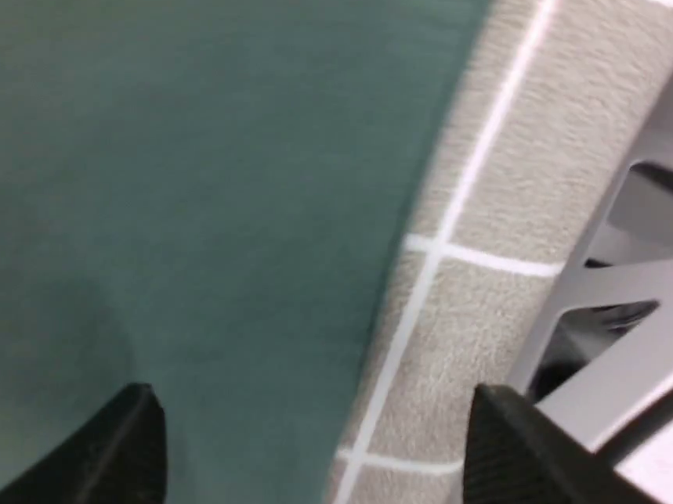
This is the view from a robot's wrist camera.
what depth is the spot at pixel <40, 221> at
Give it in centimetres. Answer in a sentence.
From where the picture was taken, the spot at pixel <40, 221> is about 11.0 centimetres away.
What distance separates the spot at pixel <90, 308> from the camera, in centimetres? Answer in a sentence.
Seen from the camera, the spot at pixel <90, 308> lies at a depth of 11.9 centimetres.
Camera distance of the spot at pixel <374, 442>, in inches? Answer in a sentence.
The z-distance from the camera to the spot at pixel <374, 442> is 5.7 inches.
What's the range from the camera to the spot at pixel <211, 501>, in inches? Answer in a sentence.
From where the picture was taken, the spot at pixel <211, 501> is about 5.7 inches away.
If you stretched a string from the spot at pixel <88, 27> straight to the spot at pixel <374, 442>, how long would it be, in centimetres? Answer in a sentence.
The actual distance between the spot at pixel <88, 27> and the spot at pixel <374, 442> is close to 9.5 centimetres.
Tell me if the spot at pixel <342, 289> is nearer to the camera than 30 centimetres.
yep
